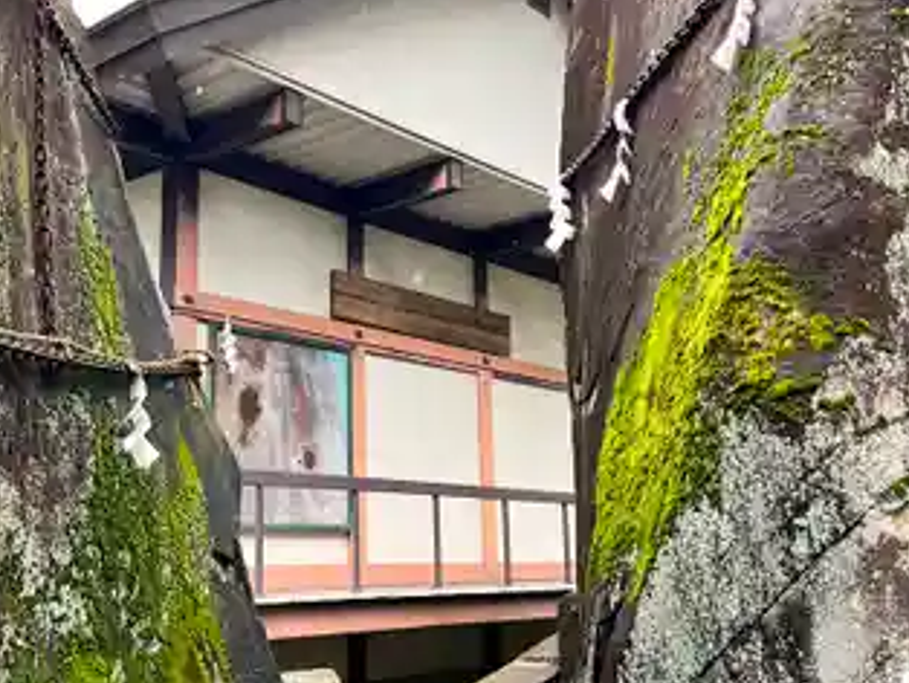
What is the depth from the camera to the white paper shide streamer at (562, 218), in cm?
453.9
